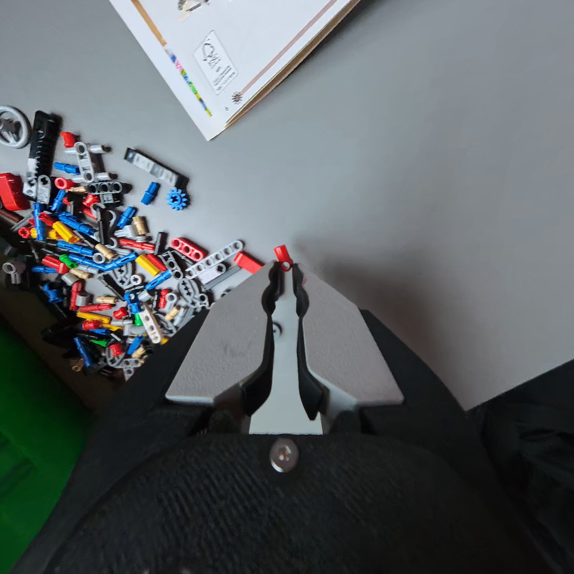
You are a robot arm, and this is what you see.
**Question:** How far off is the grey table at [404, 186] from whoever took this picture?
**Answer:** 159 millimetres.

**Question:** Please tell me the depth of the spot at pixel [253, 71] as seen from the camera.
**Answer:** 135 millimetres.

**Question:** What's the range from the camera to the spot at pixel [49, 464]?
**Answer:** 165 millimetres.

**Question:** Is the spot at pixel [41, 556] more in the foreground than the spot at pixel [406, 175]?
**Answer:** Yes.

**Question:** For this photo, is the spot at pixel [528, 149] or the spot at pixel [31, 372] closer to the camera?
**Answer:** The spot at pixel [528, 149].

**Question:** What's the z-distance of the spot at pixel [487, 84] from the camera?
**Answer:** 143 millimetres.

